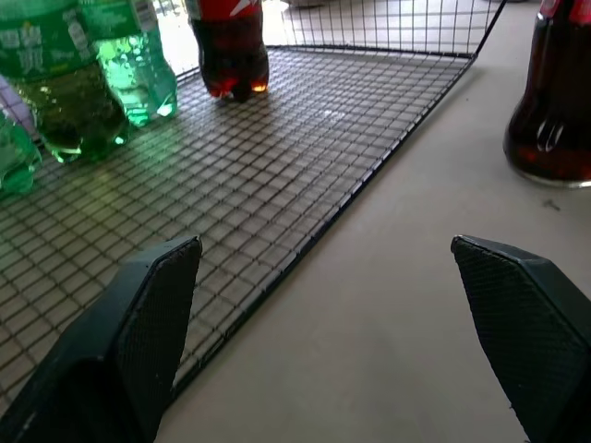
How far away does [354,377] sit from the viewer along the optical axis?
12.0cm

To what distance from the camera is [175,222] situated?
0.193 metres

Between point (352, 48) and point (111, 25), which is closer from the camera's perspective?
point (111, 25)

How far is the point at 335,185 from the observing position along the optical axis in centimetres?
20.1

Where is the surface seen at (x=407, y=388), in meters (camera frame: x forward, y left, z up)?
(0.114, -0.035, -0.052)

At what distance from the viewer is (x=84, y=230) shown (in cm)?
19.8

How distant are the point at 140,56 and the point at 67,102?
6.6 centimetres

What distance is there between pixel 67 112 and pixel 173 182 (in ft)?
0.301

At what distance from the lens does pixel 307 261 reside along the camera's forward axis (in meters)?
0.163

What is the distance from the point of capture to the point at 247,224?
184mm

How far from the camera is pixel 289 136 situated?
25.2 cm

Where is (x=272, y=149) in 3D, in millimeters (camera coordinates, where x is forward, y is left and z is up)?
(239, 16, 47)

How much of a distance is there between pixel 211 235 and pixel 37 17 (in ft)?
0.528

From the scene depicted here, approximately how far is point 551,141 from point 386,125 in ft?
0.311

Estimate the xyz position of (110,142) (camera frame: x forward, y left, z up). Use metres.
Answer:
(0.265, 0.137, 0.059)

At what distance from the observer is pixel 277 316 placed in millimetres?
142

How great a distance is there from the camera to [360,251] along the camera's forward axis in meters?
0.163

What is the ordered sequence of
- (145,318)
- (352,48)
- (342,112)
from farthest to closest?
(352,48) → (342,112) → (145,318)

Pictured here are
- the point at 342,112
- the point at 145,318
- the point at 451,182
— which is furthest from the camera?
the point at 342,112

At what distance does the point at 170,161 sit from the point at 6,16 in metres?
0.113

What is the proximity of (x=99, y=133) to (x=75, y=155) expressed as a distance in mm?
24

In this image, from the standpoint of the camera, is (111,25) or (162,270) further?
(111,25)
